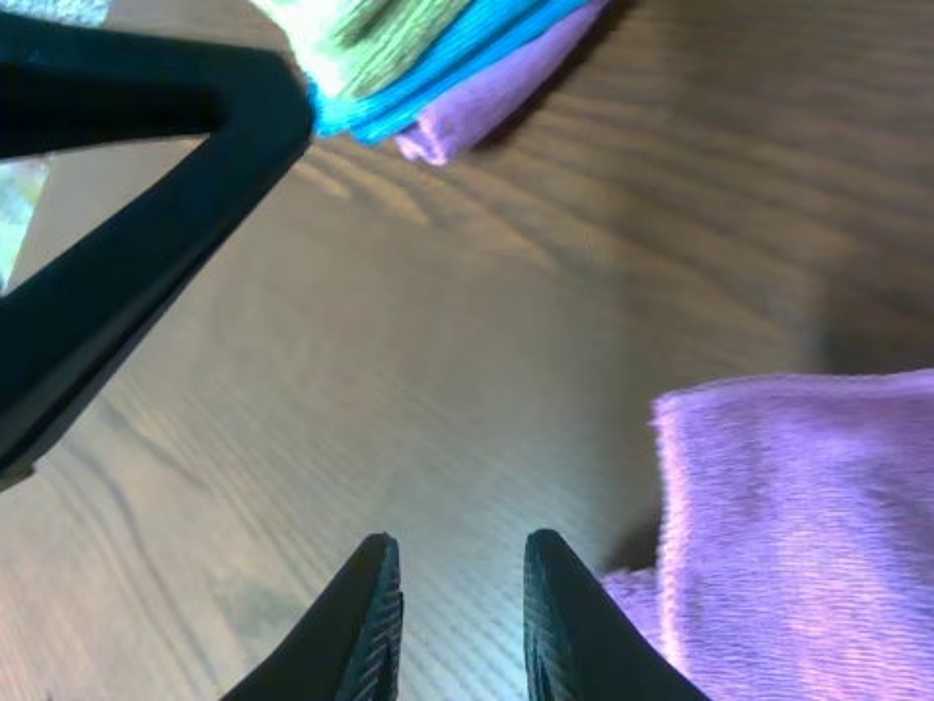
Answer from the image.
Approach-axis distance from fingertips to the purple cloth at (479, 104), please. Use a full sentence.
Projected onto the approach axis, the distance from the fingertips to the purple cloth at (479, 104) comes to 194 mm.
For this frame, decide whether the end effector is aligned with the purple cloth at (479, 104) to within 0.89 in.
no
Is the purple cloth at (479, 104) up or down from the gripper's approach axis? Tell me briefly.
It's up in the gripper's frame.
